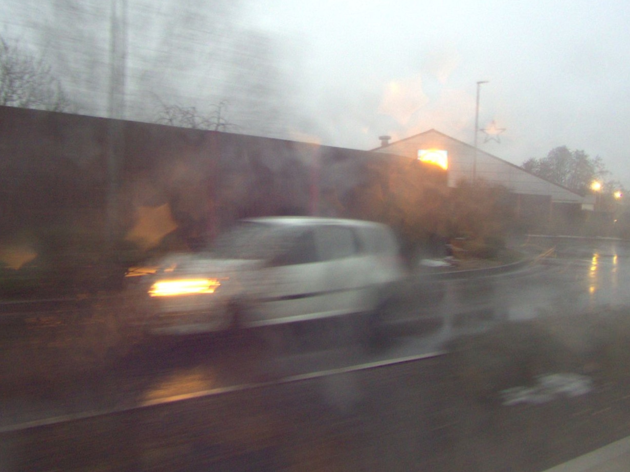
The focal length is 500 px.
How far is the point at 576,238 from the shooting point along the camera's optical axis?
127 feet

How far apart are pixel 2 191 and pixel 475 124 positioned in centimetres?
2874

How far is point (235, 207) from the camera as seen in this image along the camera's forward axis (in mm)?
2285

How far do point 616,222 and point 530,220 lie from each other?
6090mm

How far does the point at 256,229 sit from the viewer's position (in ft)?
7.42

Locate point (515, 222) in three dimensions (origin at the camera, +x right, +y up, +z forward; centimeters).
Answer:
(1272, 84, 3423)

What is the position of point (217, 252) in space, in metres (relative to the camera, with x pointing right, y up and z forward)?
(-0.43, -0.07, 2.18)

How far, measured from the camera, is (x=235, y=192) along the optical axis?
92.2 inches

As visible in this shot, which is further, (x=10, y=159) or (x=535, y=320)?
(x=535, y=320)

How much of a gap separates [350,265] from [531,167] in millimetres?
40776

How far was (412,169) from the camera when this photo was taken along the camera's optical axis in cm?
1638

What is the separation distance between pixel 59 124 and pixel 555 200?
4204cm

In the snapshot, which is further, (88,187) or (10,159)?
(88,187)

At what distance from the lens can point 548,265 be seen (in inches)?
1562

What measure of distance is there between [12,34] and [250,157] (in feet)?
4.07

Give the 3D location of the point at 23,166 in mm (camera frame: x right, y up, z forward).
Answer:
(-1213, 277, 1959)

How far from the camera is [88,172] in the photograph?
80.1 inches

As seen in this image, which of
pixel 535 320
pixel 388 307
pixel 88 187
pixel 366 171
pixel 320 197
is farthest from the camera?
pixel 366 171

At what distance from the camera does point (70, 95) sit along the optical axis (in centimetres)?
203

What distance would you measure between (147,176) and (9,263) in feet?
1.89

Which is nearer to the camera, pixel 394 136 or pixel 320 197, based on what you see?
pixel 320 197

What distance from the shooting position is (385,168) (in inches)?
598

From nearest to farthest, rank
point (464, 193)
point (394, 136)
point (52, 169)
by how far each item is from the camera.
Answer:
point (52, 169), point (464, 193), point (394, 136)
